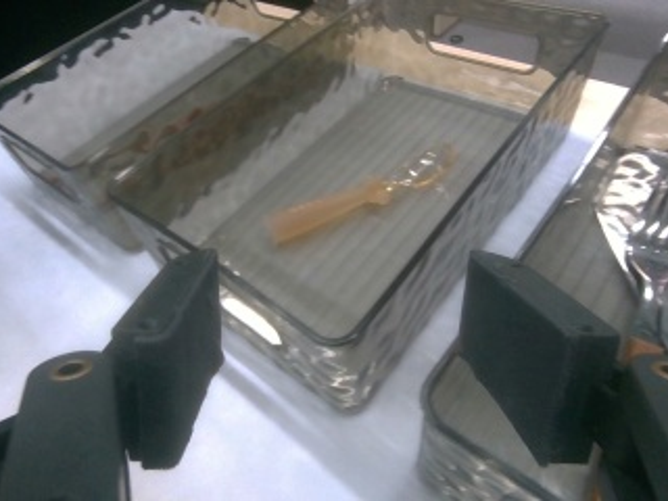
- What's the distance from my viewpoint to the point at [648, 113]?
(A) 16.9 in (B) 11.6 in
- B
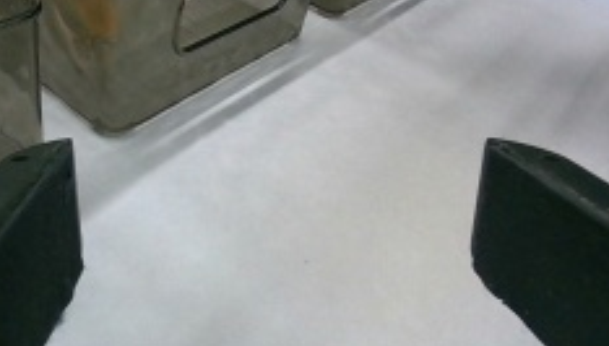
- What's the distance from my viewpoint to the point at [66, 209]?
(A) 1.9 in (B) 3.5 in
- B
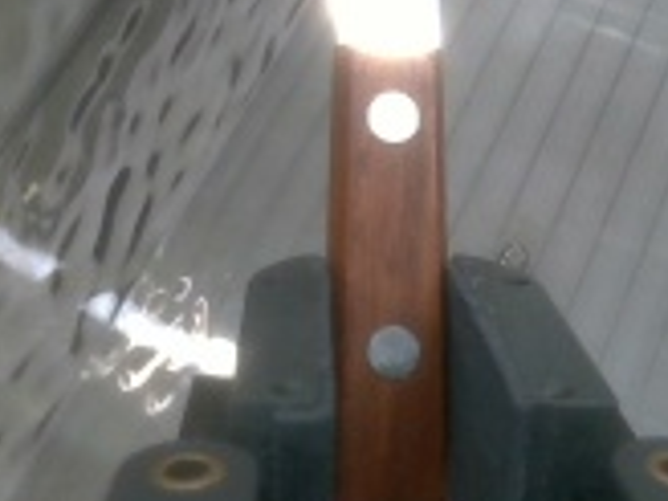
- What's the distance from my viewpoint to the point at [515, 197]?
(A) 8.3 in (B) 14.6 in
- A
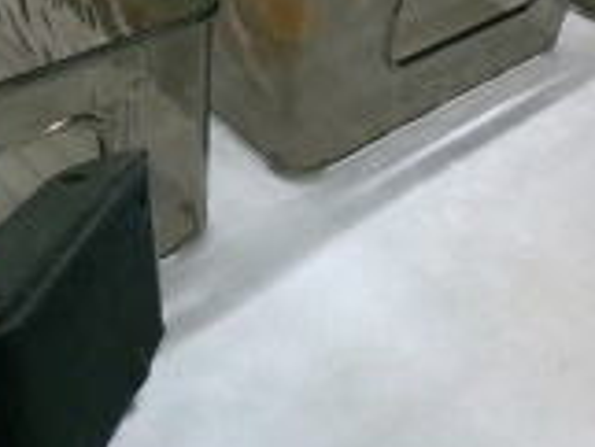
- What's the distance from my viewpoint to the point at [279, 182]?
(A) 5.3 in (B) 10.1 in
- B
